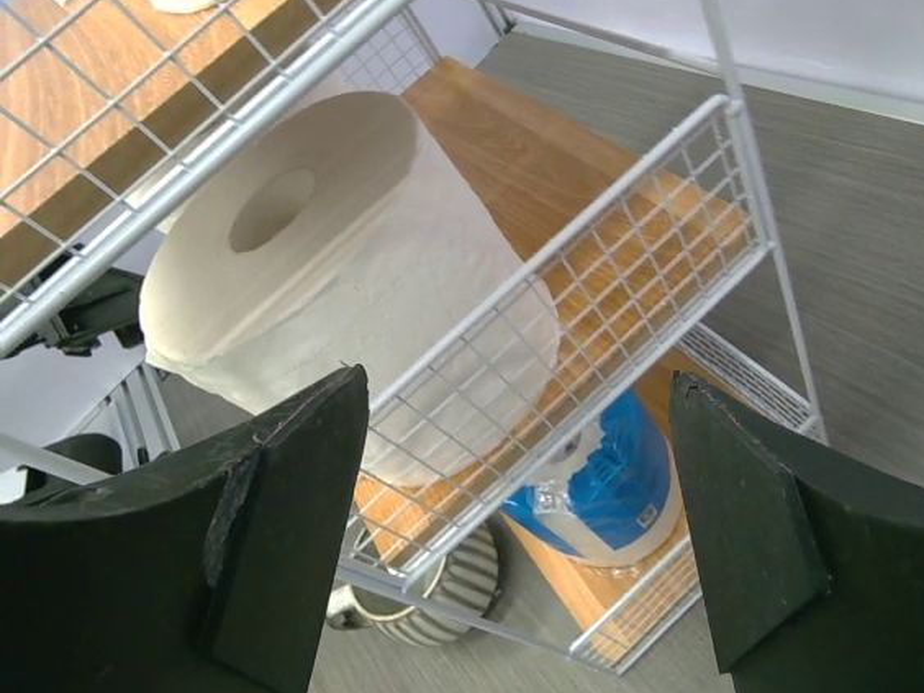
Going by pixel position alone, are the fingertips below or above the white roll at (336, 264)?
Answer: In the photo, the fingertips are below the white roll at (336, 264).
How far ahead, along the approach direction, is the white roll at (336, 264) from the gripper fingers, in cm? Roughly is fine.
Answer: Approx. 4 centimeters.
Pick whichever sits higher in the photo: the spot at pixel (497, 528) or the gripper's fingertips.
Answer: In the photo, the gripper's fingertips appear higher than the spot at pixel (497, 528).
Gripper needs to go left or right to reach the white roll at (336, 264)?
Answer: Confirmed: left.
